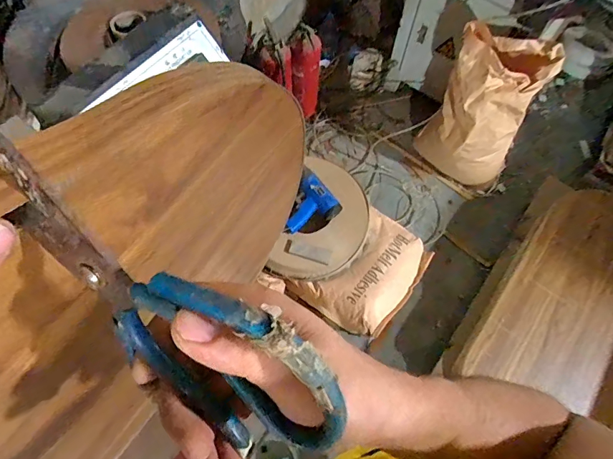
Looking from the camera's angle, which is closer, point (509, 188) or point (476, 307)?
point (476, 307)

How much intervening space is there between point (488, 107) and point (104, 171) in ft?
4.775

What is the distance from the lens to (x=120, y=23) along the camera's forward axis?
0.984 m

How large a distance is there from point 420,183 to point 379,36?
0.832 metres

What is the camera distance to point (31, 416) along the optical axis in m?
0.308

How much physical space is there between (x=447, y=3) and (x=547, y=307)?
112.9 centimetres

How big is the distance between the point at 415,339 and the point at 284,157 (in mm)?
1272

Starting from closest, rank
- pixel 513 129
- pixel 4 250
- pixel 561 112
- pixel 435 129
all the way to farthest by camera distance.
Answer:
pixel 4 250 → pixel 513 129 → pixel 435 129 → pixel 561 112

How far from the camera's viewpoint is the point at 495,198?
1.811 metres

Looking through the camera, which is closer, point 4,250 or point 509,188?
point 4,250

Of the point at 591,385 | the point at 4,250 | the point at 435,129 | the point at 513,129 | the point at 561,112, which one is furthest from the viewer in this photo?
the point at 561,112

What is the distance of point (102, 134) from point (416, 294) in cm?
151.8

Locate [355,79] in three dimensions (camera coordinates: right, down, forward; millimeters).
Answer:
(249, -765, 2070)

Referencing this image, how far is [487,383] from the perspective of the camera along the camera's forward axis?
332 millimetres

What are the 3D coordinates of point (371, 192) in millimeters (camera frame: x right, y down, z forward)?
(288, -164, 1813)

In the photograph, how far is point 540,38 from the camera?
1.319 meters

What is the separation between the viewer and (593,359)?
1331 millimetres

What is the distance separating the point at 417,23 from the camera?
5.393 feet

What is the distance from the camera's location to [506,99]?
4.507 ft

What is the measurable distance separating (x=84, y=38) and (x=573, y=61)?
7.392ft

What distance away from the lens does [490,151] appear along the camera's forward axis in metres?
1.613

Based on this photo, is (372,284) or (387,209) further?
(387,209)

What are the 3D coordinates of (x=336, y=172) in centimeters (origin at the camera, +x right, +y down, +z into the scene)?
(10.4, -19.8, 142.1)
